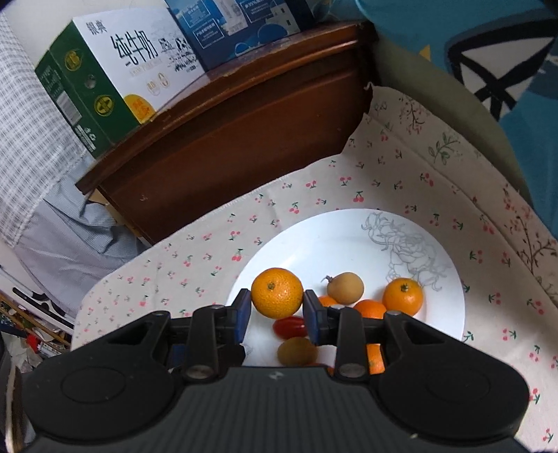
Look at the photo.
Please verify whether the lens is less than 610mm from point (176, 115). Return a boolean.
true

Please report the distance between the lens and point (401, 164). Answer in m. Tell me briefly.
The range from the camera to point (401, 164) is 0.247m.

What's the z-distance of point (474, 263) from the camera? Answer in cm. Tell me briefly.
From the lens, point (474, 263) is about 16.9cm away.

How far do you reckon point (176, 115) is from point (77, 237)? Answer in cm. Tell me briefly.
The 3D distance between point (176, 115) and point (77, 237) comes to 44.5cm.

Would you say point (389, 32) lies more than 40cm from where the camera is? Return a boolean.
false

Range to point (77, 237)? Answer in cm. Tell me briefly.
The depth of point (77, 237) is 49.5cm.

